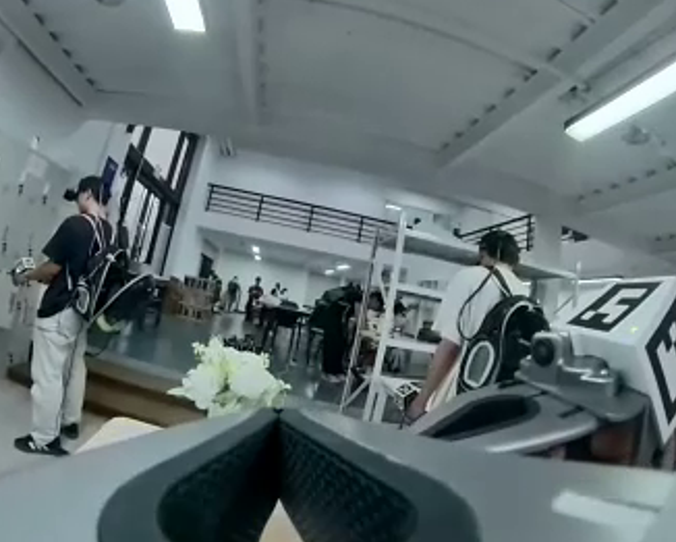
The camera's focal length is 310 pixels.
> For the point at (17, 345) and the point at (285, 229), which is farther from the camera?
the point at (285, 229)
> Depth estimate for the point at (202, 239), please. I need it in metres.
approximately 4.21 metres
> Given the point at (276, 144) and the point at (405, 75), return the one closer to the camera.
the point at (405, 75)
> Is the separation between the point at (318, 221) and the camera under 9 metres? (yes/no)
yes
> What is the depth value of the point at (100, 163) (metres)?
approximately 3.02 metres
